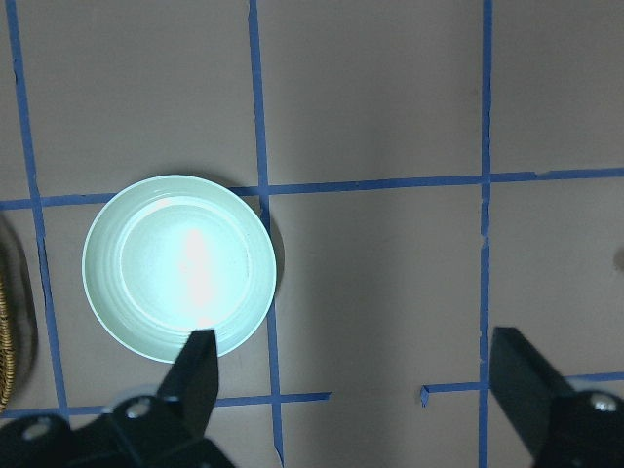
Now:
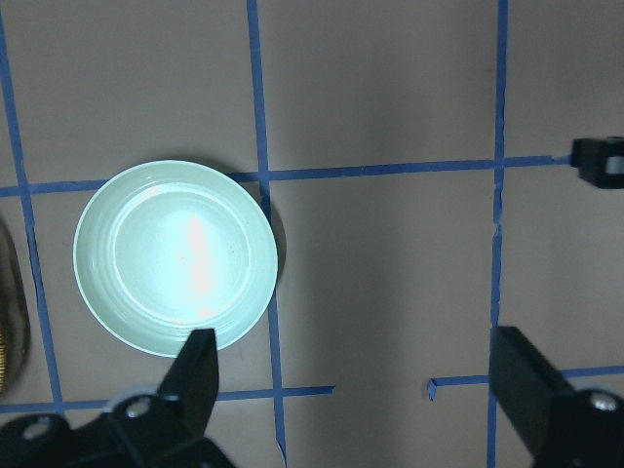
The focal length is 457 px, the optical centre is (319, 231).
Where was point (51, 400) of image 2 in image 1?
[56, 405]
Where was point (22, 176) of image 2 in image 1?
[35, 189]
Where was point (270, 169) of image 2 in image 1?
[270, 183]
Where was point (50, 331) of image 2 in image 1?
[57, 339]
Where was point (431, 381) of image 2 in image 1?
[423, 388]
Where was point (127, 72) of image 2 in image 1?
[136, 93]
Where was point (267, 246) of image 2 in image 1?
[267, 257]
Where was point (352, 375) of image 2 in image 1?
[347, 382]
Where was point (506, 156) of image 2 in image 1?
[492, 172]
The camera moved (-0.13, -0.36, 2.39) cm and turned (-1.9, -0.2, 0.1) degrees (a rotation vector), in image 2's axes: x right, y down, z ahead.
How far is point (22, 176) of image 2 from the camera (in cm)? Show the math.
Same point in image 1: (35, 189)
Lens distortion: small
Corrected for the turn = (35, 189) rotated by (1.9, 0.2, -0.1) degrees = (36, 174)
Shift in x = 36 - 22 = 14 px
Pixels from centre = 36 - 319 = -283 px
Depth = (focal length * move right - pixels from centre * move ahead) / shift = (457 * (-0.13) - (-283) * 2.39) / 14 = (-59.41 - (-676.37)) / 14 = 616.96 / 14 = 44.1 cm
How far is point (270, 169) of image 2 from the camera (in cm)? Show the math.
Same point in image 1: (270, 183)
Lens distortion: small
Corrected for the turn = (270, 183) rotated by (1.9, 0.2, -0.1) degrees = (271, 168)
Shift in x = 271 - 270 = 1 px, too small to triangulate
Depth ≈ 45.4 cm
